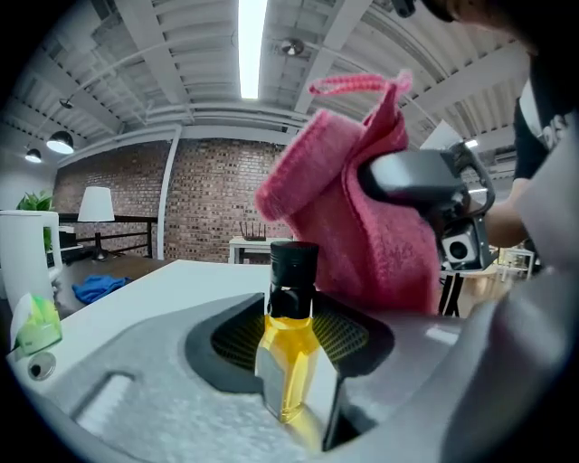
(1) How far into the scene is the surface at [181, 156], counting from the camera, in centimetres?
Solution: roughly 175.7 centimetres
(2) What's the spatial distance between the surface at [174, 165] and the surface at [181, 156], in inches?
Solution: roughly 7.1 inches
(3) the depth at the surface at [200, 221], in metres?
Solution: roughly 1.886 metres
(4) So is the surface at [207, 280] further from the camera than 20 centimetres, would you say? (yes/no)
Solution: yes
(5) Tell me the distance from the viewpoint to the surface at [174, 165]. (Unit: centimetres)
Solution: roughly 173.5 centimetres
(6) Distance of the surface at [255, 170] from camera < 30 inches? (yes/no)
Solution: no
